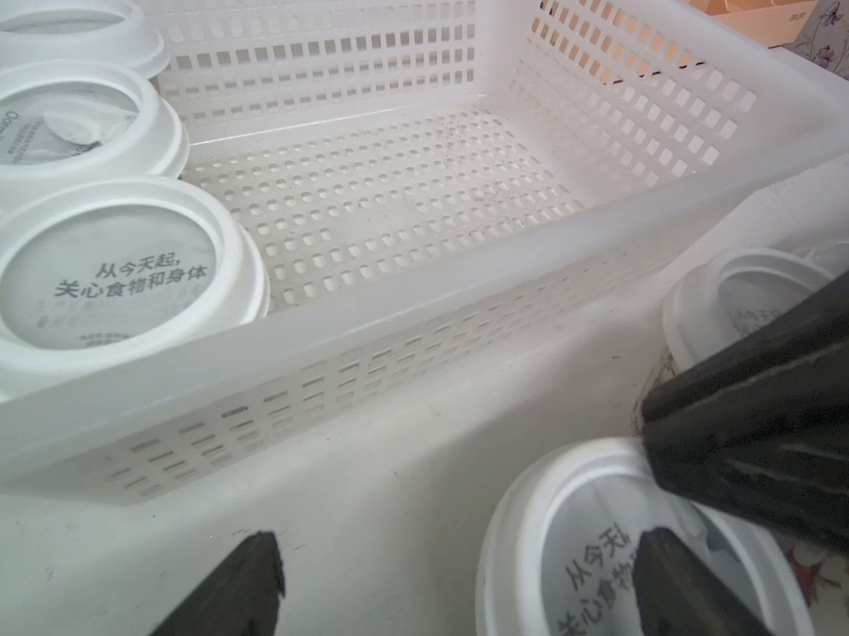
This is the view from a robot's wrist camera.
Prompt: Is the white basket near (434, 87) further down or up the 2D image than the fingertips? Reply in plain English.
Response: In the 2D image, the white basket near (434, 87) appears further up.

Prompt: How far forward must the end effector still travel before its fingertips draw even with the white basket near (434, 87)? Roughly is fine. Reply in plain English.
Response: The approach depth from the fingertips to the white basket near (434, 87) is about 0.29 m.

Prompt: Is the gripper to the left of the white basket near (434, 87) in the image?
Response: Nope.

